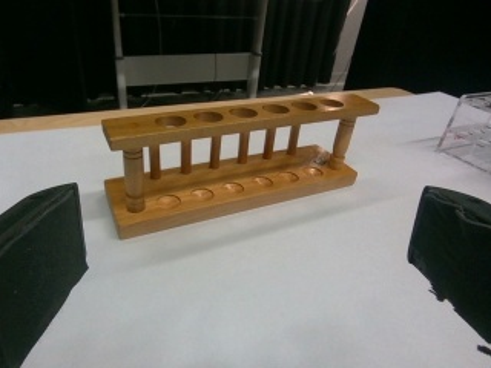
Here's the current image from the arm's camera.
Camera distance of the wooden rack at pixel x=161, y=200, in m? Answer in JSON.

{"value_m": 0.280}

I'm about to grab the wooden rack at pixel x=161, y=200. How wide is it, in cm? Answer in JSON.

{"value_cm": 9.0}

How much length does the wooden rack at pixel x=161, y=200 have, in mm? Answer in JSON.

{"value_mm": 234}

